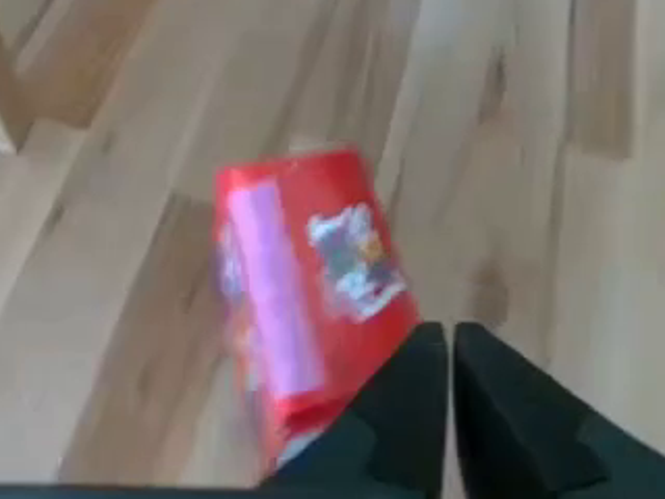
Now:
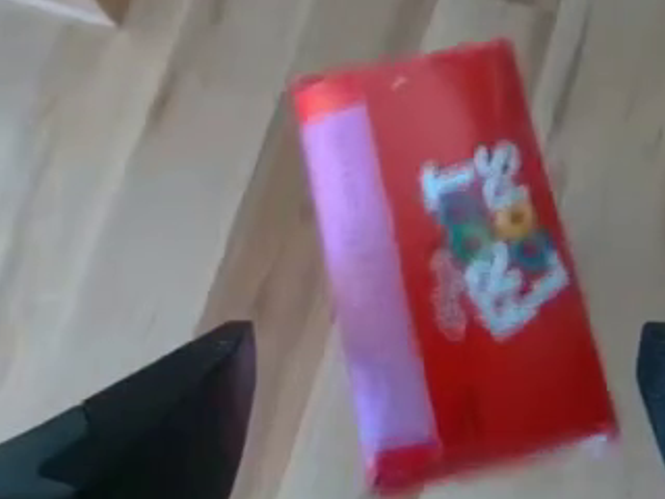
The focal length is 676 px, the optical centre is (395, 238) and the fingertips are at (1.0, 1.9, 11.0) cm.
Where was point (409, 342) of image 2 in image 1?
[307, 323]
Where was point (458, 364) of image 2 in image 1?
[338, 335]
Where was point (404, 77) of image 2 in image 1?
[296, 164]
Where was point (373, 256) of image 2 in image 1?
[279, 273]
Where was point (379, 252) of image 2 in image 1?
[283, 270]
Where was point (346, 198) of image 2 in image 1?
[260, 239]
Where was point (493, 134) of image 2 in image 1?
[355, 199]
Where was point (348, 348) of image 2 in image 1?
[264, 333]
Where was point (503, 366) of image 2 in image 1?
[366, 336]
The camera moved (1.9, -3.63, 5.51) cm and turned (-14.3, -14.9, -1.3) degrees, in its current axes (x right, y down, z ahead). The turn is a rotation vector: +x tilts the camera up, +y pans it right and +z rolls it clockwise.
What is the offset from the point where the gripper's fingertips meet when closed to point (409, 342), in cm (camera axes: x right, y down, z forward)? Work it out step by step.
Match in image 1: (307, 323)
Lens distortion: small
With the camera's turn undone = (307, 323) rotated by (14.3, 14.9, 1.3) degrees = (485, 152)
Disparity in y = 152 - 342 = -190 px
Pixels from centre = 152 - 238 = -86 px
Depth = (focal length · move down - pixels from centre · move ahead) / disparity = (676 · (-3.63) - (-86) · 5.51) / (-190) = (-2453.88 - (-473.86)) / (-190) = -1980.02 / (-190) = 10.4 cm
Right of the camera = (x - centre x) · depth / focal length = (409 - 395) · 10.4 / 676 = 0.2 cm
Down from the camera = (y - centre y) · depth / focal length = (342 - 238) · 10.4 / 676 = 1.6 cm
Offset = (right, down, depth) - fingertips = (0.2, 1.6, 10.4) - (1.0, 1.9, 11.0) = (-0.8, -0.3, -0.6) cm
Would the fingertips close on that exact spot? yes
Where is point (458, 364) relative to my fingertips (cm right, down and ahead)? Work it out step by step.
Match in image 1: (338, 335)
Lens distortion: small
With the camera's turn undone = (338, 335) rotated by (14.3, 14.9, 1.3) degrees = (516, 165)
Disparity in y = 165 - 364 = -199 px
Pixels from centre = 165 - 238 = -73 px
Depth = (focal length · move down - pixels from centre · move ahead) / disparity = (676 · (-3.63) - (-73) · 5.51) / (-199) = (-2453.88 - (-402.23)) / (-199) = -2051.65 / (-199) = 10.3 cm
Right of the camera = (x - centre x) · depth / focal length = (458 - 395) · 10.3 / 676 = 1.0 cm
Down from the camera = (y - centre y) · depth / focal length = (364 - 238) · 10.3 / 676 = 1.9 cm
Offset = (right, down, depth) - fingertips = (1.0, 1.9, 10.3) - (1.0, 1.9, 11.0) = (0.0, 0.0, -0.7) cm
Would the fingertips close on that exact spot? yes
